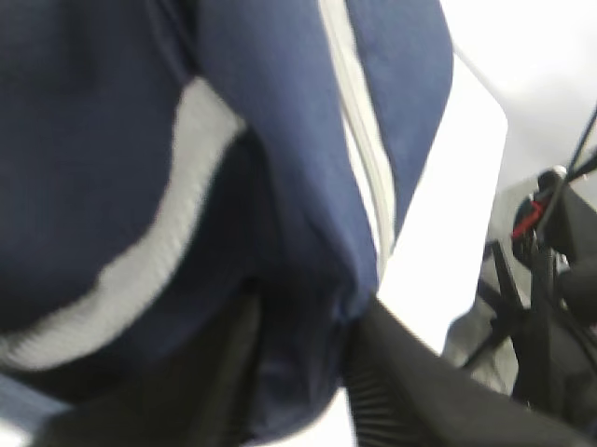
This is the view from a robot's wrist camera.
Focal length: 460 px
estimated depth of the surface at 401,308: 39cm
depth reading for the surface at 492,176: 59cm
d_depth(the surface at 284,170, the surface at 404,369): 2cm
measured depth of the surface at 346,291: 10cm
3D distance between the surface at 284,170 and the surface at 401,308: 32cm
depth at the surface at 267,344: 11cm
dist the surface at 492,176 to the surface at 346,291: 55cm
